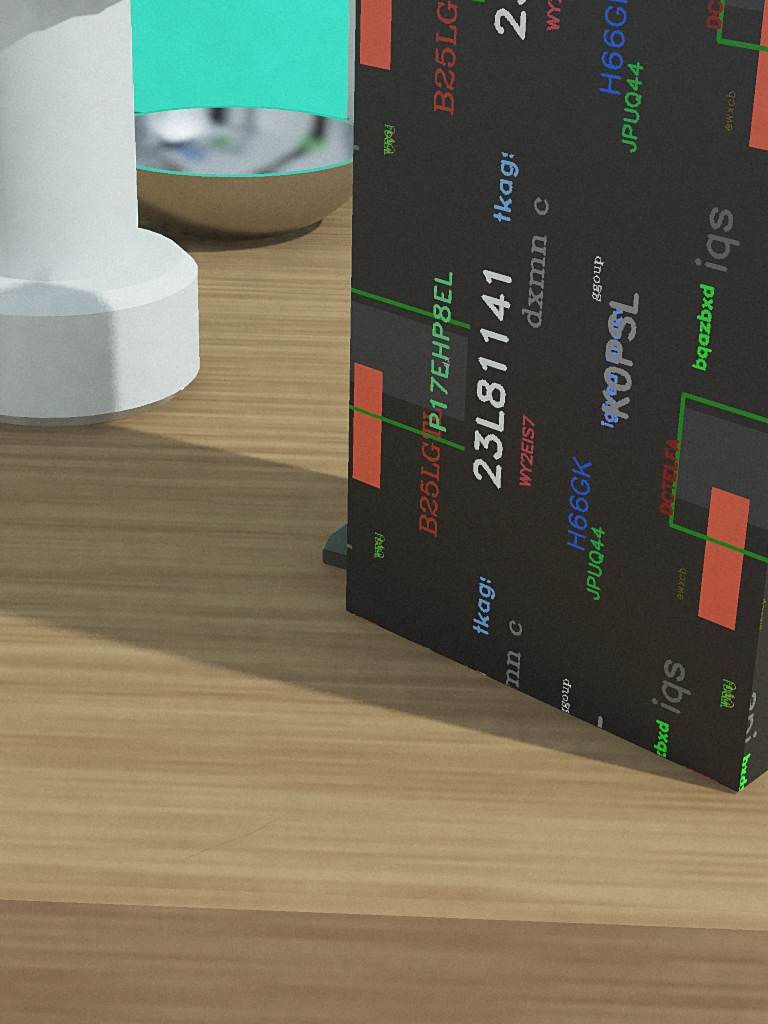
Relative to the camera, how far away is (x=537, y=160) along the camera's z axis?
31.3cm

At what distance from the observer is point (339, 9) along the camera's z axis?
1.065 meters

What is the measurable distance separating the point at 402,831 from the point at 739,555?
0.242 ft

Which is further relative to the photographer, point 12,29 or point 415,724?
point 12,29

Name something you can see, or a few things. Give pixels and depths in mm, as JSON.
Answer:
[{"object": "bowl", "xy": [238, 153], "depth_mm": 670}]

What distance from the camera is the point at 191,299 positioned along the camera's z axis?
482 mm

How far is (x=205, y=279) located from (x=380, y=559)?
0.766ft

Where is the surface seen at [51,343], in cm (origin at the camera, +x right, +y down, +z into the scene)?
(-8.2, -4.2, 45.7)

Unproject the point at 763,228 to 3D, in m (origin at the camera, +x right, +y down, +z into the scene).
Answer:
(0.059, -0.044, 0.287)

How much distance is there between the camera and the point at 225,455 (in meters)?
0.456

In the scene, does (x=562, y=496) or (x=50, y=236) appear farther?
(x=50, y=236)

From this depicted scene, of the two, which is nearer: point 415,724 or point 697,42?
point 697,42

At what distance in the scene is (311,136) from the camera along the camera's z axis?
66.4 cm

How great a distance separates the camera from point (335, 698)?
1.155 feet

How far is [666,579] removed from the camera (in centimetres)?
32.1

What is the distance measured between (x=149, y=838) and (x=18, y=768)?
3.3 centimetres

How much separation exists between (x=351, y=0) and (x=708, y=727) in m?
0.403

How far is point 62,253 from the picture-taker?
46.3 cm
